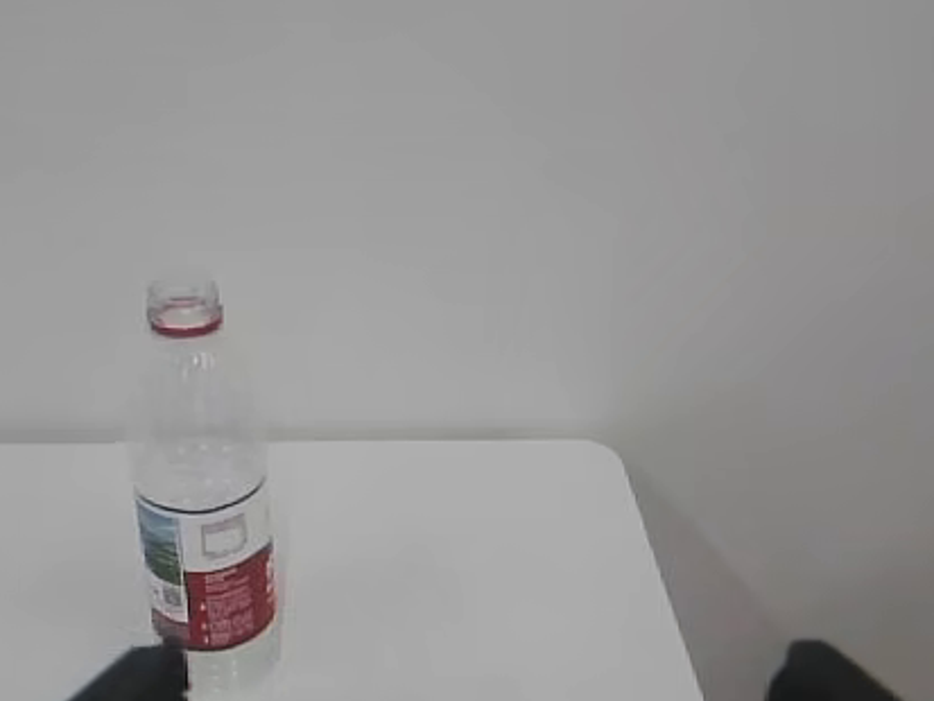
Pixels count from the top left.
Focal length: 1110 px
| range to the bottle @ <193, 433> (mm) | 490 |
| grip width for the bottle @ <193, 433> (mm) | 57 |
